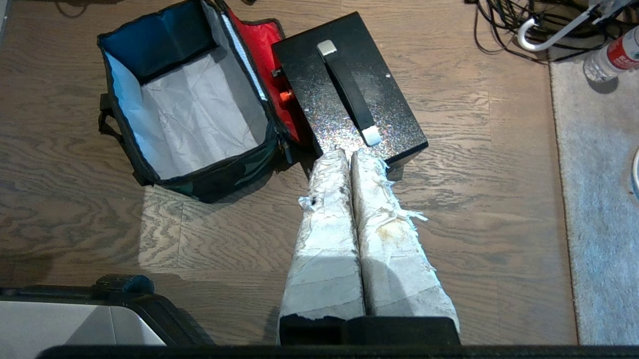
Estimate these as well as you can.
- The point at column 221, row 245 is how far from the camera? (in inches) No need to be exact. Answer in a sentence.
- That's 25 inches.
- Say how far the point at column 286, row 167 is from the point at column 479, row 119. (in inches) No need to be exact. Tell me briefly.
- Around 16 inches, point to point.
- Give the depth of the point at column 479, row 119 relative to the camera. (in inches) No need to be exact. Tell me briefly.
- Estimated at 27 inches.
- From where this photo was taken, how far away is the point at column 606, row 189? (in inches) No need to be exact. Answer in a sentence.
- The point at column 606, row 189 sits about 26 inches away.
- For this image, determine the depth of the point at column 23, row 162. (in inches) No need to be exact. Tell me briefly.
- Roughly 26 inches.
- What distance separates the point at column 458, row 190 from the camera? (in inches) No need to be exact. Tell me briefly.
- Close to 26 inches.
